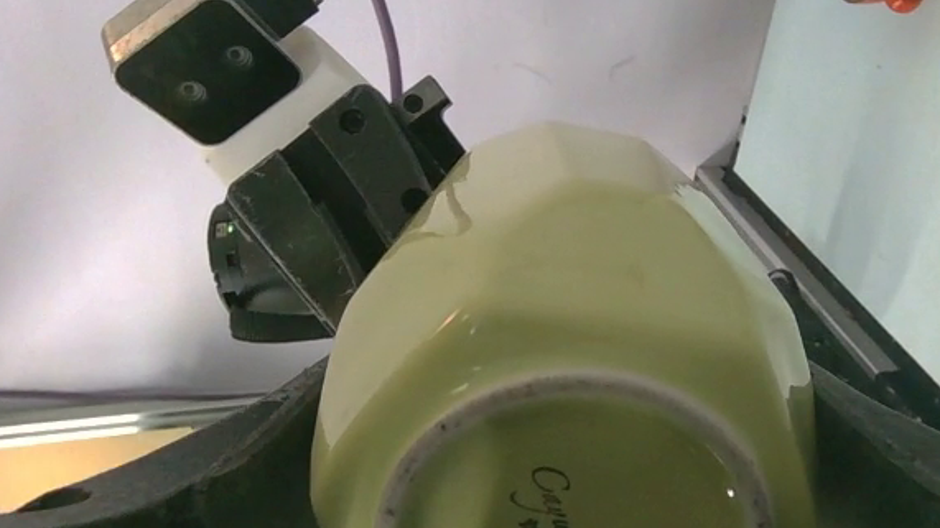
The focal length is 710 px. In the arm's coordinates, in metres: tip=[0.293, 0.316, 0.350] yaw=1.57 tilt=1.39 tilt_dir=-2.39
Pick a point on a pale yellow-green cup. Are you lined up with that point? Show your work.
Pale yellow-green cup: pixel (562, 446)
Going straight down, the gripper lands: right of the picture
Offset right in the picture ≈ 0.062 m (measured in the arm's xy plane; from this camera angle, the point appears left of the landing spot)
Offset up in the picture ≈ 0.001 m
Picture right, in the arm's axes = (cos(yaw), sin(yaw)) = (cos(1.57), sin(1.57)) = (0.001, 1.000)
Picture up, in the arm's axes = (-sin(yaw), cos(yaw)) = (-1.000, 0.001)
Move = offset right × picture right + offset up × picture up = 0.062 × (0.001, 1.000) + 0.001 × (-1.000, 0.001) = (-0.001, 0.062) m
New position = tip + move = (0.293, 0.316) + (-0.001, 0.062) = (0.292, 0.378) m
Distance to move = √((-0.001)² + 0.062²) = 0.062 m
Lined up (within 0.02 m)? 0.062 ≥ 0.02, so no
